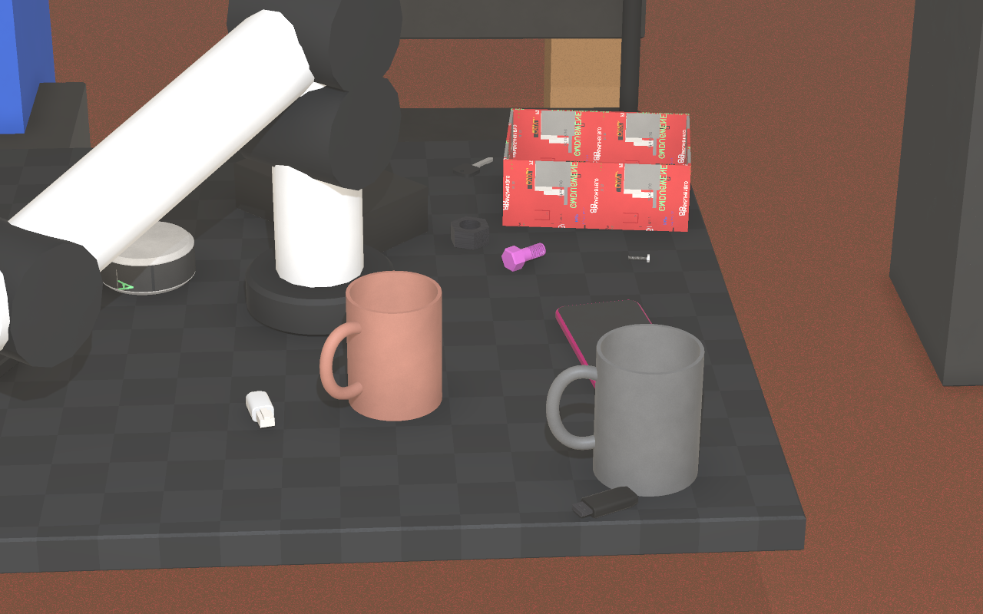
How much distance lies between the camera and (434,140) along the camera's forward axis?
131.18 inches

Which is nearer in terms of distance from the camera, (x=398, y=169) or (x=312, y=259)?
(x=312, y=259)

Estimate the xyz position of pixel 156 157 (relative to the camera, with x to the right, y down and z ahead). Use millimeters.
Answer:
(-256, -114, 1758)

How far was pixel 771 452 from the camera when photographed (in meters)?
1.76

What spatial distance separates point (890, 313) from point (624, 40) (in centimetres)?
78.8

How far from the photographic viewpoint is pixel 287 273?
6.349 feet

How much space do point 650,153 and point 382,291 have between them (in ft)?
1.55

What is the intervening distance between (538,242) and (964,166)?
60.57 inches

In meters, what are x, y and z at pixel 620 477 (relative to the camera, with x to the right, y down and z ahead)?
(0.095, 0.126, 1.703)

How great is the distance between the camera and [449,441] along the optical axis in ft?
5.82

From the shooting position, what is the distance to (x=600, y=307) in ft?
6.43

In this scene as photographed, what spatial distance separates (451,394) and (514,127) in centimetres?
44.5

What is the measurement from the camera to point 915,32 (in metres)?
3.75

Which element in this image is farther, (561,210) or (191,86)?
(561,210)

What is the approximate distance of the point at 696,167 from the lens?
4.40 metres

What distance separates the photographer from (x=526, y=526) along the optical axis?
5.474 feet

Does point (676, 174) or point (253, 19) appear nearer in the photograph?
point (253, 19)
